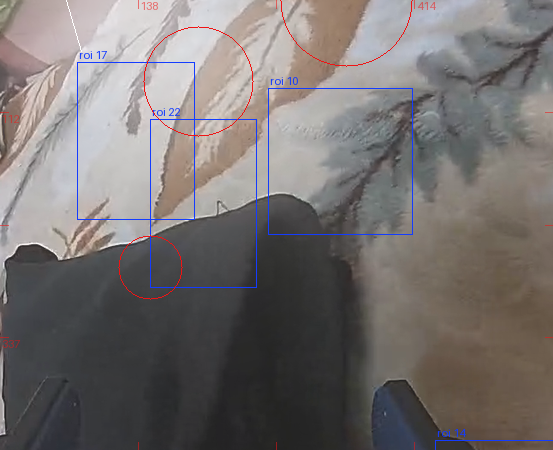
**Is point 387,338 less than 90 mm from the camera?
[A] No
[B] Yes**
A

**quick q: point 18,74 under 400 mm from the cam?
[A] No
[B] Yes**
A

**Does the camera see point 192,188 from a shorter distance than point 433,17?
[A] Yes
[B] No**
B

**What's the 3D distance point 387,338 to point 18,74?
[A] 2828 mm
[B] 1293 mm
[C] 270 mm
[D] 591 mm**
D

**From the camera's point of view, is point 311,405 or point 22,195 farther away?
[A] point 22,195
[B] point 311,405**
A

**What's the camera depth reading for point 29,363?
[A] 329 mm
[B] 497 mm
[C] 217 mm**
C

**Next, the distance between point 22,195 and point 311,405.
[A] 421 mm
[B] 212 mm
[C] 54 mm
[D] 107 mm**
A

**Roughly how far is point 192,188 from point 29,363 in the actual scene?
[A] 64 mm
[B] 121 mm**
B

